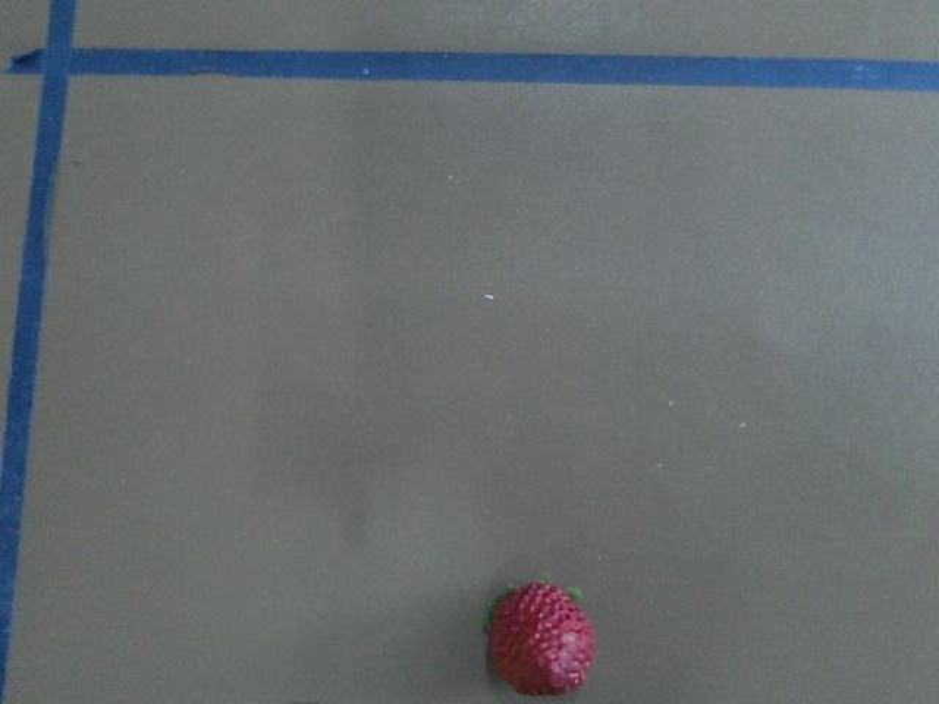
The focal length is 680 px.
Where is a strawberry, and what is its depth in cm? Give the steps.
Pixel: (543, 637)
Edges: (487, 639), (593, 639)
Size in the image = 593 − 487 = 106 px
Real size ≈ 3.1 cm
Distance = focal length × real size ÷ size in the image = 680 × 3.1 ÷ 106 = 19.9 cm
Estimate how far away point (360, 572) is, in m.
0.223
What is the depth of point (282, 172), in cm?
23.4
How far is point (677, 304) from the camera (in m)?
0.223
